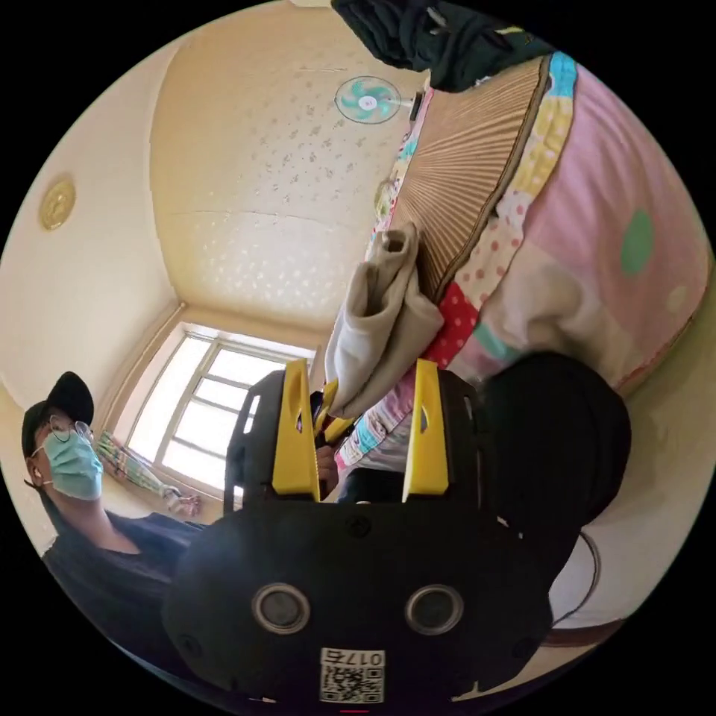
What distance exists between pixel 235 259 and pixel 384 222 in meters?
1.730

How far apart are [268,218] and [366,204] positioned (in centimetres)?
92.0

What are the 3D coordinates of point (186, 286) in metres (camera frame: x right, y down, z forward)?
(-2.373, -1.082, 2.212)

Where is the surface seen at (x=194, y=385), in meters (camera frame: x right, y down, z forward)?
(-2.035, 0.257, 2.148)

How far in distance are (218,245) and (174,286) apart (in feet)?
3.918

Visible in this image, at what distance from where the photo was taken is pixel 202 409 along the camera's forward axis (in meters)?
2.054

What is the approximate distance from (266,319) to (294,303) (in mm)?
528

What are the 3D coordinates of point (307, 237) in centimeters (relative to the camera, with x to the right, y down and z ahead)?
(-46.6, -120.6, 174.1)

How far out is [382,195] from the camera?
1.143 metres

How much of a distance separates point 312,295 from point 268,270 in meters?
0.579

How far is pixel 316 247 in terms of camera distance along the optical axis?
182.3 cm

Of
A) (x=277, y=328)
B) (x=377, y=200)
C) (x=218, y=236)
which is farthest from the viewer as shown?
(x=277, y=328)

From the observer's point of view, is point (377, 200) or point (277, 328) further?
point (277, 328)

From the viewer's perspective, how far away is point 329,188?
4.433 ft

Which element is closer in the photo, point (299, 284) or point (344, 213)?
point (344, 213)

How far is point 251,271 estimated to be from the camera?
2.056 metres

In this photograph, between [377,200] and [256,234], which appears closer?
[377,200]

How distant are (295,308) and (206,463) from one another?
2.065m

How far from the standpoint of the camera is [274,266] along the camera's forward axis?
2011 millimetres

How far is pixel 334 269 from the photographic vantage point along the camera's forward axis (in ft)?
6.583

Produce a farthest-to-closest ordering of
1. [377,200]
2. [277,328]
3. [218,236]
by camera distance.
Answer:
1. [277,328]
2. [218,236]
3. [377,200]

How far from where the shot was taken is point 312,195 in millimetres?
1405

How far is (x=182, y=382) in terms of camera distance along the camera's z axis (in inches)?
84.59
